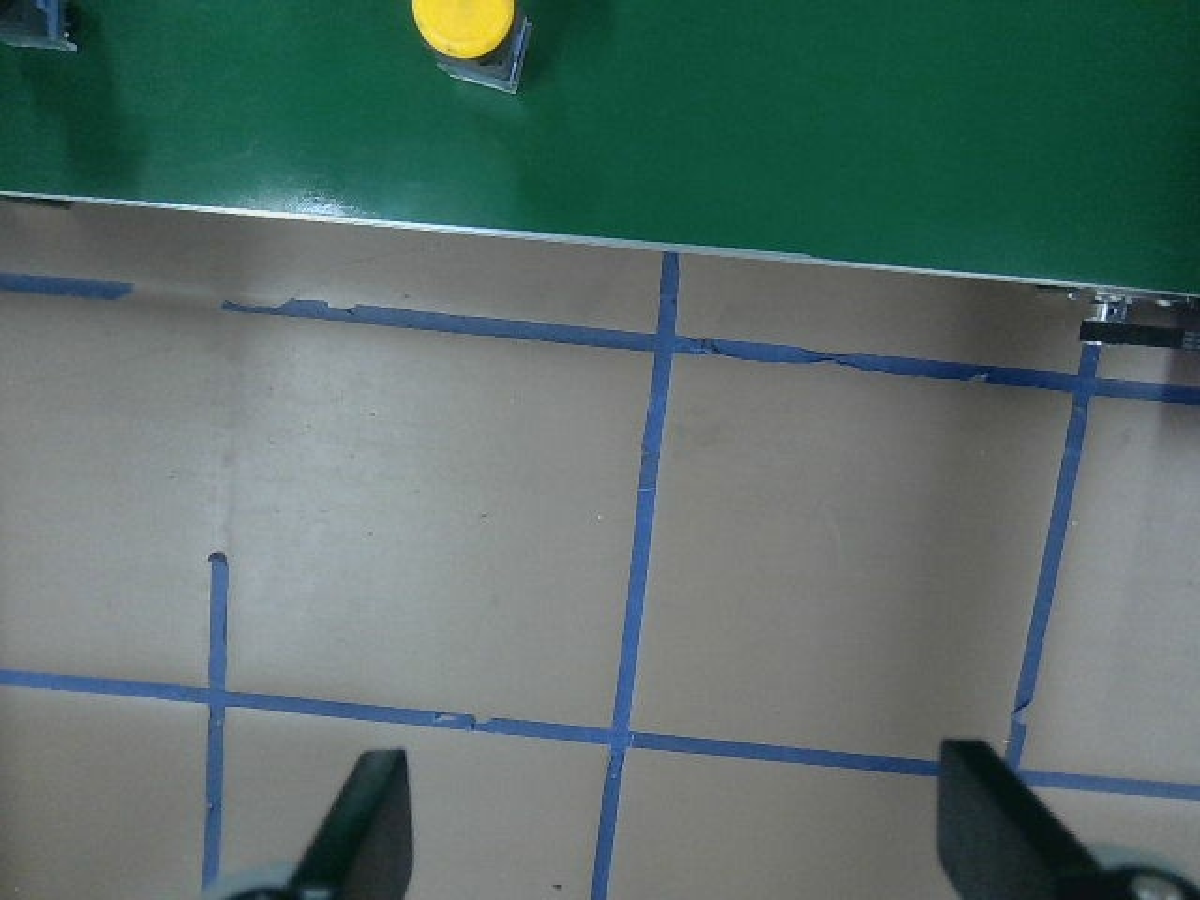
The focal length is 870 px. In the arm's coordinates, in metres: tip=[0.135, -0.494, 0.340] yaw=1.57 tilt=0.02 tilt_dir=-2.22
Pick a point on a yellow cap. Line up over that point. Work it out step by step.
Yellow cap: at (464, 29)
Spot straight below the gripper: (637, 491)
Gap right in the picture ≈ -0.068 m
Gap up in the picture ≈ 0.211 m
Picture right, in the arm's axes = (cos(yaw), sin(yaw)) = (cos(1.57), sin(1.57)) = (0.001, 1.000)
Picture up, in the arm's axes = (-sin(yaw), cos(yaw)) = (-1.000, 0.001)
Move = gap right × picture right + gap up × picture up = -0.068 × (0.001, 1.000) + 0.211 × (-1.000, 0.001) = (-0.211, -0.068) m
Target = tip + move = (0.135, -0.494) + (-0.211, -0.068) = (-0.076, -0.562) m
Distance to move = √((-0.211)² + (-0.068)²) = 0.222 m
Already lined up (within 0.02 m)? 0.222 ≥ 0.02, so no
